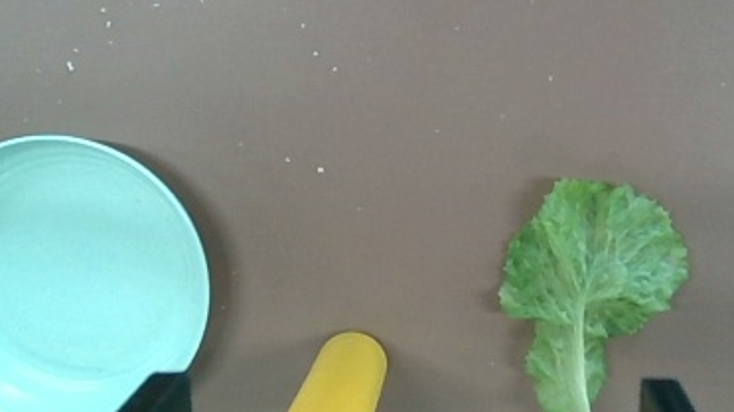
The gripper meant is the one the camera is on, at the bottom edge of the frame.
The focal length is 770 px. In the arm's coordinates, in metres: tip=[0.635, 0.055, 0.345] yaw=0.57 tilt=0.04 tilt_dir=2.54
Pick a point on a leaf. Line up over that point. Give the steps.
Leaf: pixel (596, 263)
Where the gripper would land: (459, 166)
Gap right in the image: about 0.088 m
Gap up in the image: about -0.062 m
Image right, in the arm's axes = (cos(yaw), sin(yaw)) = (cos(0.57), sin(0.57)) = (0.842, 0.540)
Image up, in the arm's axes = (-sin(yaw), cos(yaw)) = (-0.540, 0.842)
Move = gap right * image right + gap up * image up = 0.088 * (0.842, 0.540) + (-0.062) * (-0.540, 0.842) = (0.108, -0.005) m
Goal = tip + move = (0.635, 0.055) + (0.108, -0.005) = (0.743, 0.050) m
Length of the move = sqrt(0.108^2 + (-0.005)^2) = 0.108 m
Lined up to begin with (within 0.02 m)? 0.108 >= 0.02, so no
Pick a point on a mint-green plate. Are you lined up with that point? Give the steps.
Mint-green plate: pixel (58, 271)
Where the gripper would land: (459, 166)
Gap right in the image: about -0.274 m
Gap up in the image: about -0.069 m
Image right, in the arm's axes = (cos(yaw), sin(yaw)) = (cos(0.57), sin(0.57)) = (0.842, 0.540)
Image up, in the arm's axes = (-sin(yaw), cos(yaw)) = (-0.540, 0.842)
Move = gap right * image right + gap up * image up = -0.274 * (0.842, 0.540) + (-0.069) * (-0.540, 0.842) = (-0.193, -0.206) m
Goal = tip + move = (0.635, 0.055) + (-0.193, -0.206) = (0.442, -0.151) m
Length of the move = sqrt((-0.193)^2 + (-0.206)^2) = 0.282 m
Lined up (within 0.02 m)? 0.282 >= 0.02, so no
